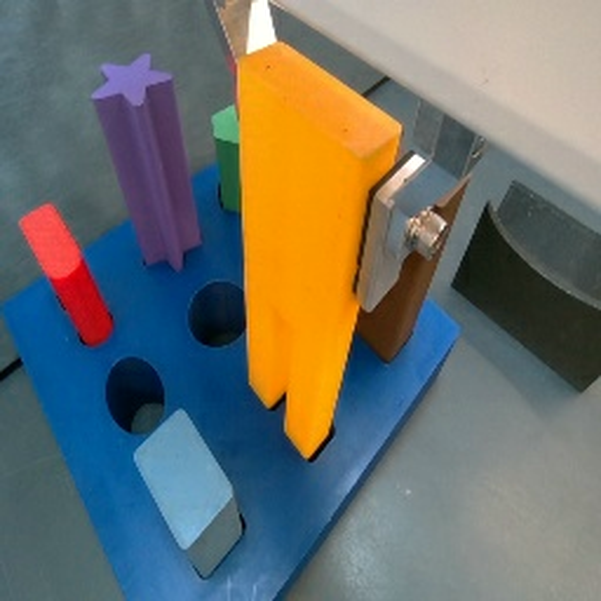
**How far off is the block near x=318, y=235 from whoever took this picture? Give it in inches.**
It's roughly 4.9 in from the lens.

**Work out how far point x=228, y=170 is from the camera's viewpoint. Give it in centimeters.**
The depth is 27.8 cm.

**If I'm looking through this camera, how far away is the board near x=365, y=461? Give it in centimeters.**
Depth: 21.0 cm.

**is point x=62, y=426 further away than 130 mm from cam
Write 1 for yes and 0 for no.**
1

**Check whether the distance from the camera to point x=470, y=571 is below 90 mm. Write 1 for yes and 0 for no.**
0

